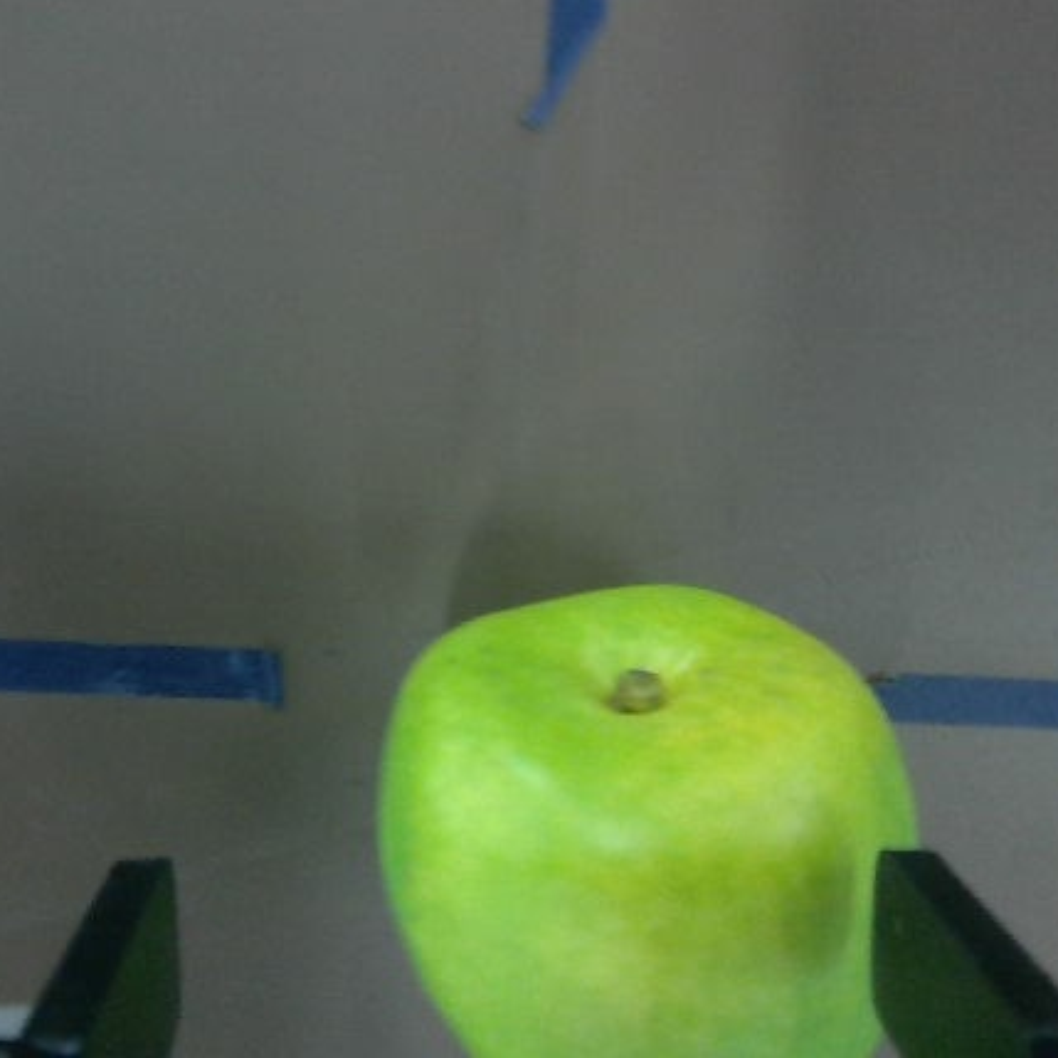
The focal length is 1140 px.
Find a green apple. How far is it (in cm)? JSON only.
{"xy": [644, 797], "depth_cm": 14.8}
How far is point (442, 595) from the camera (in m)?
0.212
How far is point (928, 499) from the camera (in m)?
0.214
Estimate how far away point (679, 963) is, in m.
0.147
